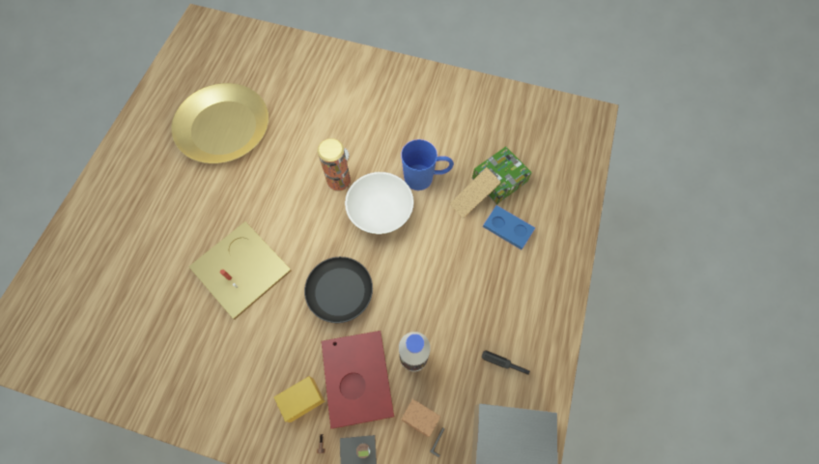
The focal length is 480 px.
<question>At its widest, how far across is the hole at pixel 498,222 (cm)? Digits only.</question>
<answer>2.8</answer>
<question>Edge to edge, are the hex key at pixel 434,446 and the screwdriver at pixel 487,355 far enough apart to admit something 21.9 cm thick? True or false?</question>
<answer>False.</answer>
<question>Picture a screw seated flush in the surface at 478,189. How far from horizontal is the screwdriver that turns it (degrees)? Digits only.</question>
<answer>61</answer>
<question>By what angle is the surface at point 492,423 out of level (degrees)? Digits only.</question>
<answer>0</answer>
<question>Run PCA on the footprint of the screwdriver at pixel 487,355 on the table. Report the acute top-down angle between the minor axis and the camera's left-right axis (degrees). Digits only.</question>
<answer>69</answer>
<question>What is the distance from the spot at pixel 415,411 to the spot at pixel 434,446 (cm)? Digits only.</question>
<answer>13.0</answer>
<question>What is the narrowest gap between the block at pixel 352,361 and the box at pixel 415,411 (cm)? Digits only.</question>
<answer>1.6</answer>
